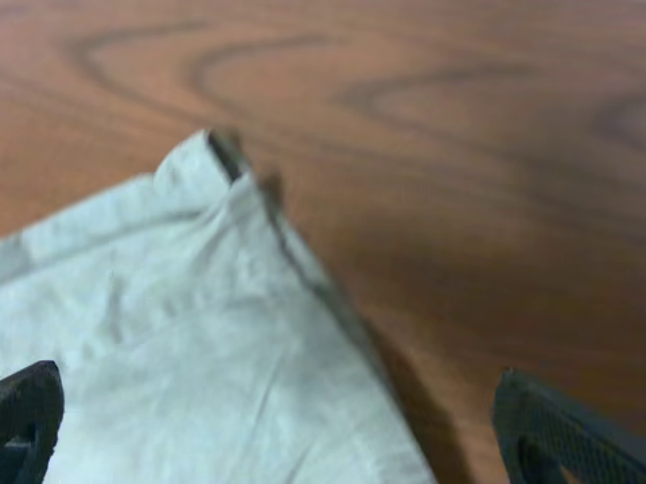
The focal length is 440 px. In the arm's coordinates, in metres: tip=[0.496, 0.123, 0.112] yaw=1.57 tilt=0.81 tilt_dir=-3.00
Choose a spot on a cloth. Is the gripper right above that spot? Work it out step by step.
Cloth: at (163, 289)
Spot straight below the gripper: (317, 405)
Gap right in the picture ≈ -0.080 m
Gap up in the picture ≈ 0.058 m
Picture right, in the arm's axes = (cos(yaw), sin(yaw)) = (cos(1.57), sin(1.57)) = (0.001, 1.000)
Picture up, in the arm's axes = (-sin(yaw), cos(yaw)) = (-1.000, 0.001)
Move = gap right × picture right + gap up × picture up = -0.080 × (0.001, 1.000) + 0.058 × (-1.000, 0.001) = (-0.058, -0.080) m
Goal = tip + move = (0.496, 0.123) + (-0.058, -0.080) = (0.438, 0.043) m
Length of the move = √((-0.058)² + (-0.080)²) = 0.099 m
Lined up (within 0.02 m)? 0.099 ≥ 0.02, so no
